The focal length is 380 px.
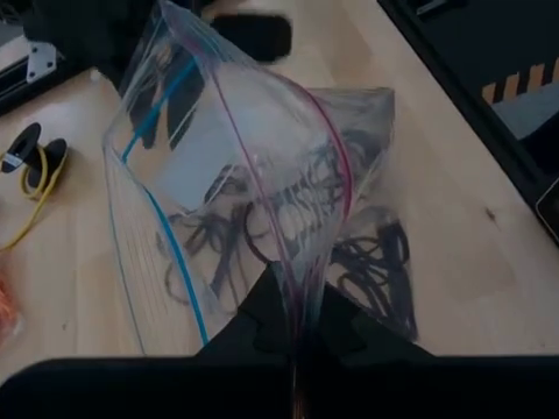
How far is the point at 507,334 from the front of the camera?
0.778ft

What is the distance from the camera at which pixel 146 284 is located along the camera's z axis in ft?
1.079

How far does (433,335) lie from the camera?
0.248m

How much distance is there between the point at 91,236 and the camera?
0.372 metres

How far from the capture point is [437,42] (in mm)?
346

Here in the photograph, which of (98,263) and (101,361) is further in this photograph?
(98,263)

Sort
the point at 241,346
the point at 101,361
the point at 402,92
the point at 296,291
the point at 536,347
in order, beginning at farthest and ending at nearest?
the point at 402,92
the point at 536,347
the point at 296,291
the point at 241,346
the point at 101,361

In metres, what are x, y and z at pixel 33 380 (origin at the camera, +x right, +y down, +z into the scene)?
(-0.023, 0.016, 0.034)

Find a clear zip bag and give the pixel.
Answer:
[234, 198]

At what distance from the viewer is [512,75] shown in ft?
3.434

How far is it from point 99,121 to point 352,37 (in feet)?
1.004

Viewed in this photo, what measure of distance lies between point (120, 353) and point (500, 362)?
0.329m

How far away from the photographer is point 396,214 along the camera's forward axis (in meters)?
0.290

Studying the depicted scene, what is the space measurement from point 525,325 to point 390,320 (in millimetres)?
79

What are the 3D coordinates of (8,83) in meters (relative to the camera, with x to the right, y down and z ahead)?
(-0.398, -0.186, 0.528)

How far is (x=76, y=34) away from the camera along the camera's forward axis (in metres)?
0.237

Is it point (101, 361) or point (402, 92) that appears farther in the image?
point (402, 92)

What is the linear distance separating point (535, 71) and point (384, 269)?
1055 mm
